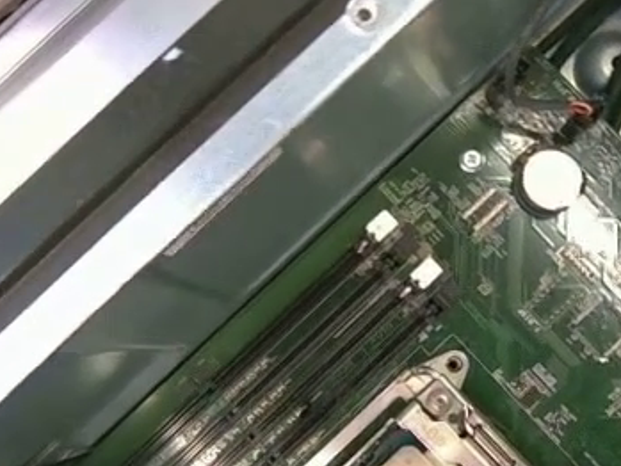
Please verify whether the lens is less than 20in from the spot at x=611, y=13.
yes
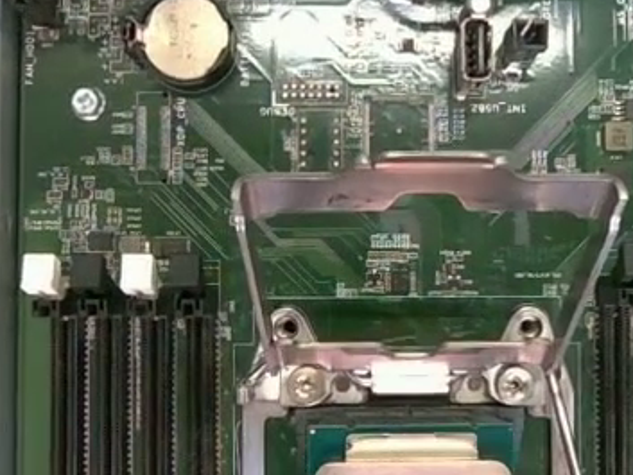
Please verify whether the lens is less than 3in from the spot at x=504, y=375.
no
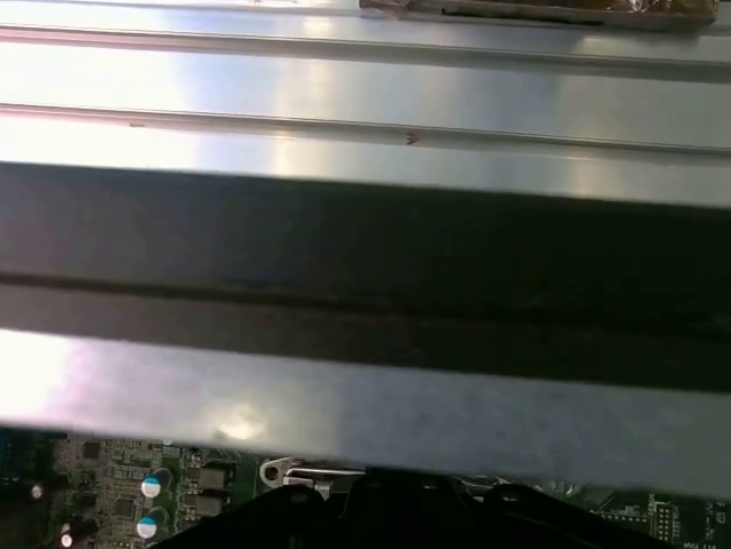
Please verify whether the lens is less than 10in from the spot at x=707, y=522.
yes
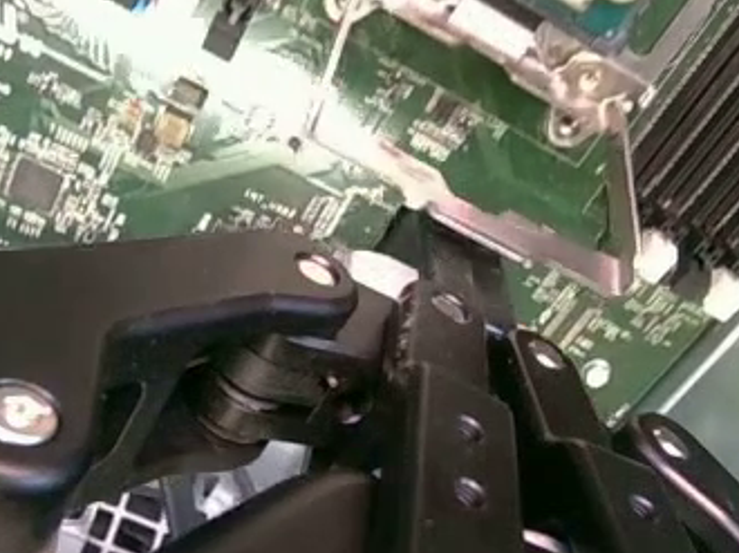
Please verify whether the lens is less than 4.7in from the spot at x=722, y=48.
no
